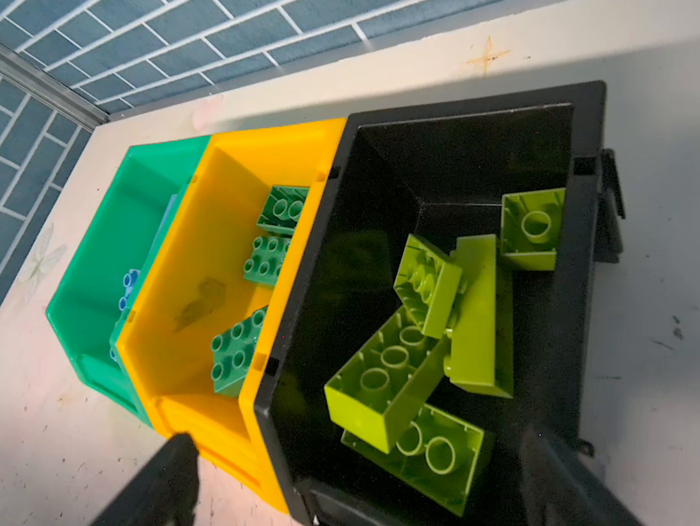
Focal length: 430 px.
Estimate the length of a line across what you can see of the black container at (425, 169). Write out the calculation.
Actual size ≈ 11.7 cm
Edges: (294, 283), (585, 343)
Apparent size = sqrt((585 - 294)^2 + (343 - 283)^2) = 297 px
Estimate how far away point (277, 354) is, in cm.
18.6
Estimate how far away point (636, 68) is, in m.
0.24
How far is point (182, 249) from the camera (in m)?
0.28
